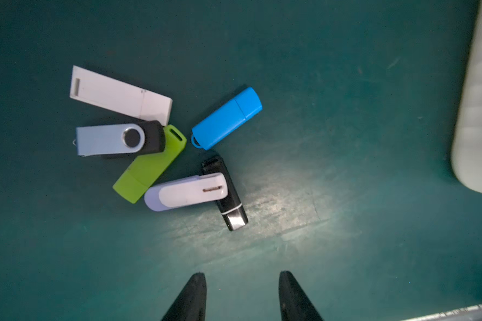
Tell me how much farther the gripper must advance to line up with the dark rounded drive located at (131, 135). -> ~4.6 cm
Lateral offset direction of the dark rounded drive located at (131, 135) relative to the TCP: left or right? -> left
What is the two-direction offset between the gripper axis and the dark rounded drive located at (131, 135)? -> left: 7.0 cm; up: 5.2 cm
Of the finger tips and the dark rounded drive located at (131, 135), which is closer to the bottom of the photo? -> the finger tips
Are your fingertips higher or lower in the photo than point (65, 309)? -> higher
